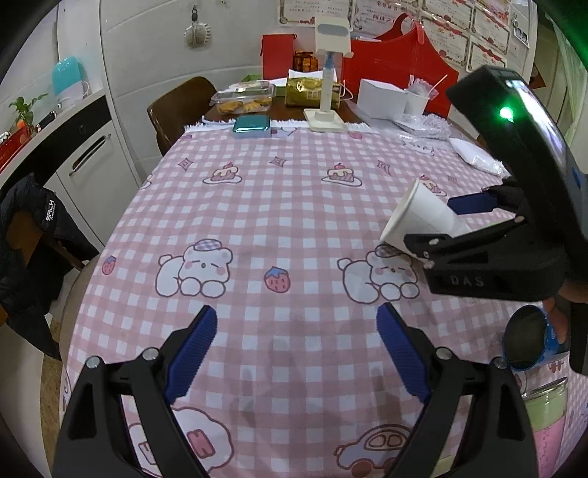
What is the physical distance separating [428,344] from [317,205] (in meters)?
0.20

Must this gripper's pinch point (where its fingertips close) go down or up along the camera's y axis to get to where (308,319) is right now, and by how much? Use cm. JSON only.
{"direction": "down", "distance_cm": 2.3}

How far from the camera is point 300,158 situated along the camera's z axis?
1.036 ft

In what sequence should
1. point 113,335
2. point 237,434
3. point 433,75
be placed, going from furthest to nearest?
point 433,75 → point 113,335 → point 237,434

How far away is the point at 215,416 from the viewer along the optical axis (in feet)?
0.39

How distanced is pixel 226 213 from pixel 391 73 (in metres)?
0.71

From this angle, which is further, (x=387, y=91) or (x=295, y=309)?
(x=387, y=91)

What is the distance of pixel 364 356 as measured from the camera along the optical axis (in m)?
0.15

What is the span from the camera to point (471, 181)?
327mm

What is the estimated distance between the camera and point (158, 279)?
185 millimetres

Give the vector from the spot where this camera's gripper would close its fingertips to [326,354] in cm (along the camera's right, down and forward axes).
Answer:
(2.3, 4.6, 2.4)

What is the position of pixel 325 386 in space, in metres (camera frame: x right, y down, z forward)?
(0.021, 0.101, 0.139)

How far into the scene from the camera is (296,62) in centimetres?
57.0

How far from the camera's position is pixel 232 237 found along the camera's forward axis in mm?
219

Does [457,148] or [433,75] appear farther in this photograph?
[433,75]

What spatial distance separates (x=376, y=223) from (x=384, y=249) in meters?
0.04

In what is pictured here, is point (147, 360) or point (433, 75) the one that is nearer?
point (147, 360)

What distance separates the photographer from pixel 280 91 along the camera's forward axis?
521 mm

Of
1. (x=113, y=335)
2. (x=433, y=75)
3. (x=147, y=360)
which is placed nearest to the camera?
(x=147, y=360)

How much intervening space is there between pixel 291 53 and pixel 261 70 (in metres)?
0.22

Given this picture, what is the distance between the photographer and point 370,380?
142 mm

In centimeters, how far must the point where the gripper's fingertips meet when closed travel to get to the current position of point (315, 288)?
6.1

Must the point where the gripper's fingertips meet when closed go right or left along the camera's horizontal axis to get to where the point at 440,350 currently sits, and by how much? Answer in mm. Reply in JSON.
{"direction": "right", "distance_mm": 57}

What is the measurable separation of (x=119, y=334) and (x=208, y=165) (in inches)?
10.00

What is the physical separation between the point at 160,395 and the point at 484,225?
394mm

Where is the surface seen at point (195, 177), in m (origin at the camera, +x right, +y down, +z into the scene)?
(-0.139, -0.096, 0.282)

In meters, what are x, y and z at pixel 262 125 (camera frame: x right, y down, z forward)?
(-0.057, -0.207, 0.348)
